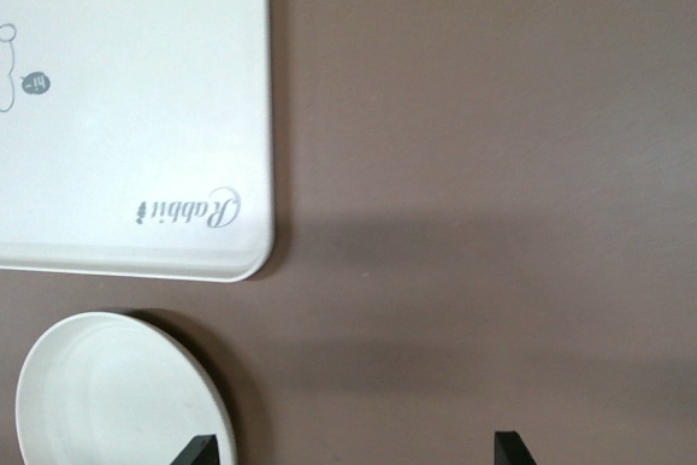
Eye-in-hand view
In the left-right direction, how far is the plate at <113, 396> from the fingers?
Answer: 20.1 cm to the left
In the left-right direction, how far is the tray at <135, 83> from the fingers?
Answer: 15.9 cm to the left
tcp to the tray at <135, 83> along the approach axis, how far
Answer: 17.2 cm
Work out how far the plate at <113, 396> is from the camera's viewpoint.
Answer: 36.0 cm
Robot, how far up or down in your own frame do you need to shift to line up with the tray at <135, 83>?
Answer: 16.9 cm up
